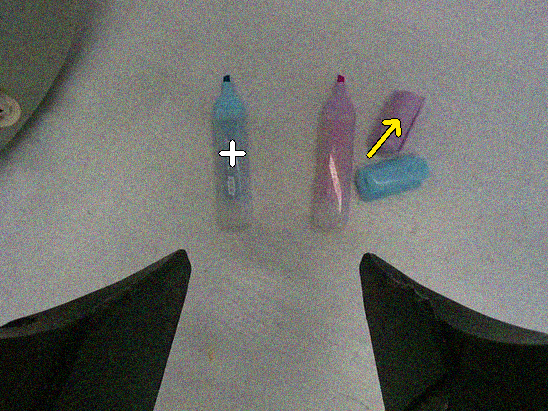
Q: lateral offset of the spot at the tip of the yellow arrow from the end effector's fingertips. Looks like 7.6 cm to the right.
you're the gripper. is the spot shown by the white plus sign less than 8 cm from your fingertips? No.
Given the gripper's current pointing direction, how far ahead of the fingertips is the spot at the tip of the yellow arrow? It's 11.4 cm.
